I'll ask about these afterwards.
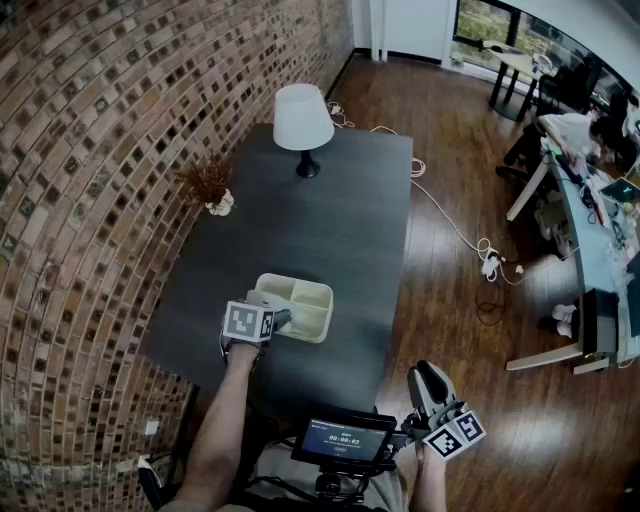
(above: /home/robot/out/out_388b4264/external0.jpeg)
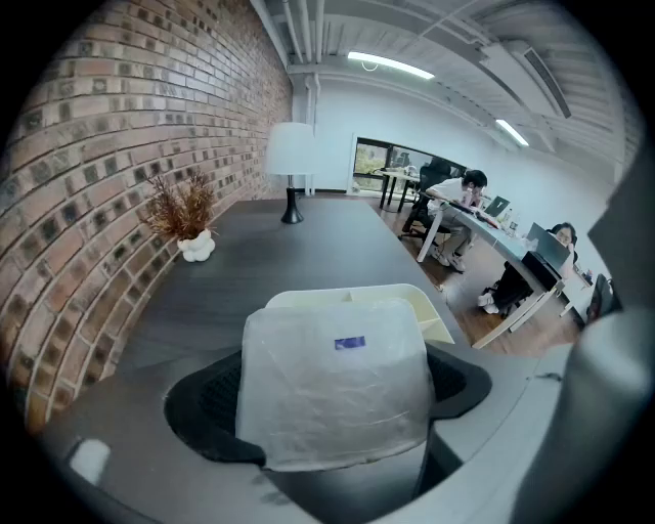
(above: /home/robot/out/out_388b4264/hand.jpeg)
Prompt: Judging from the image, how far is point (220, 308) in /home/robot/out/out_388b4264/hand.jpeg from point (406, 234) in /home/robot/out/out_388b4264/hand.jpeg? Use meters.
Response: 2.079m

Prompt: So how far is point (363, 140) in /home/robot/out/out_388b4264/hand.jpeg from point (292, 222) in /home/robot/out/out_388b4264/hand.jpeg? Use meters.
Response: 3.118m

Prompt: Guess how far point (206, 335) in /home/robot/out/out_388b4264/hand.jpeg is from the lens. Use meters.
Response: 0.214m

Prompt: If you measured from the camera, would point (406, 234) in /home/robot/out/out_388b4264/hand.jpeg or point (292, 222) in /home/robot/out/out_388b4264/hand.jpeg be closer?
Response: point (292, 222) in /home/robot/out/out_388b4264/hand.jpeg

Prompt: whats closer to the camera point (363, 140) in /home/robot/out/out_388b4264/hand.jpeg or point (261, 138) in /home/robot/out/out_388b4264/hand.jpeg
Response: point (261, 138) in /home/robot/out/out_388b4264/hand.jpeg

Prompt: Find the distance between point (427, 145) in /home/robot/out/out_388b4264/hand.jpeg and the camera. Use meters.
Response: 2.500m

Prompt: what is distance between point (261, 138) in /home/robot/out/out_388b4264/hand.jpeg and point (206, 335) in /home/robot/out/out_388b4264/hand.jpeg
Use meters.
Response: 1.562m

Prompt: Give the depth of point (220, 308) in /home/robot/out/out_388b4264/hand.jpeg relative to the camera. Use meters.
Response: 0.261m

